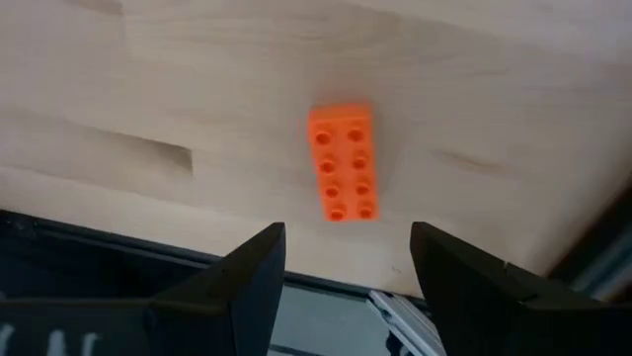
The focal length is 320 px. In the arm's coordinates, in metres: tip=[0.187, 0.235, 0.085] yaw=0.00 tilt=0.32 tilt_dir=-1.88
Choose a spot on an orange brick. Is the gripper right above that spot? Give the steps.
Orange brick: pixel (344, 162)
Going straight down, the gripper lands at: (351, 142)
Offset right in the picture ≈ -0.002 m
Offset up in the picture ≈ -0.011 m
Picture right, in the arm's axes = (cos(yaw), sin(yaw)) = (cos(0.00), sin(0.00)) = (1.000, 0.000)
Picture up, in the arm's axes = (-sin(yaw), cos(yaw)) = (0.000, 1.000)
Move = offset right × picture right + offset up × picture up = -0.002 × (1.000, 0.000) + (-0.011) × (0.000, 1.000) = (-0.002, -0.011) m
Target = tip + move = (0.187, 0.235) + (-0.002, -0.011) = (0.185, 0.224) m
Length of the move = √((-0.002)² + (-0.011)²) = 0.011 m
Lined up (within 0.02 m)? 0.011 < 0.02, so yes
